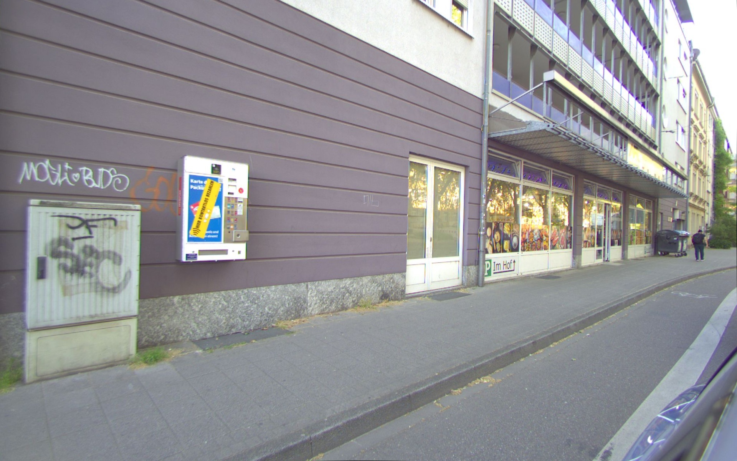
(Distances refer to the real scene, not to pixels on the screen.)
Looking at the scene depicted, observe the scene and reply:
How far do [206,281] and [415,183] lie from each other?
402cm

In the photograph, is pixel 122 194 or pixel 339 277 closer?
pixel 122 194

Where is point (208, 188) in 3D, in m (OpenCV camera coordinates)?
(-1.61, -0.37, 3.96)

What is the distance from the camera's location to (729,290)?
9.66m

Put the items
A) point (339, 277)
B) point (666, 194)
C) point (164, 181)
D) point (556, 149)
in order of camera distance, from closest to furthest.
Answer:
point (164, 181)
point (339, 277)
point (556, 149)
point (666, 194)

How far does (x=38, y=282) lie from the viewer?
9.76ft

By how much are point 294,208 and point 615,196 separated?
614 inches

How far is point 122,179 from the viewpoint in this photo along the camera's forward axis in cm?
363

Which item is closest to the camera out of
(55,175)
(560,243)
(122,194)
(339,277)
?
(55,175)

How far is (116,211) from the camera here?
11.0 ft

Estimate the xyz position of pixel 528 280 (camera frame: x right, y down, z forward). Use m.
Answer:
(3.96, 1.25, 9.15)

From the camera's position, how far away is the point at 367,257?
5.86 m

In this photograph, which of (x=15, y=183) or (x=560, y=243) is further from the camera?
(x=560, y=243)

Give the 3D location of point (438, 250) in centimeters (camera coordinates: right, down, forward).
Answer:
(146, 45, 743)

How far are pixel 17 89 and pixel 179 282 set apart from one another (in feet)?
6.80

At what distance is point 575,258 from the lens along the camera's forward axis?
1255cm

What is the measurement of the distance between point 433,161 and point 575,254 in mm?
8101

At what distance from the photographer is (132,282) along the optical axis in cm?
342

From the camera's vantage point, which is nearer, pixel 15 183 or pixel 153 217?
pixel 15 183

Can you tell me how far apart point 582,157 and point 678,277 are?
181 inches

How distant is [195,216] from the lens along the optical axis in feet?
12.7

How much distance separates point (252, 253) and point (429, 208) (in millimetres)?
3696

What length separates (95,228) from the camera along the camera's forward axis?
10.6 feet
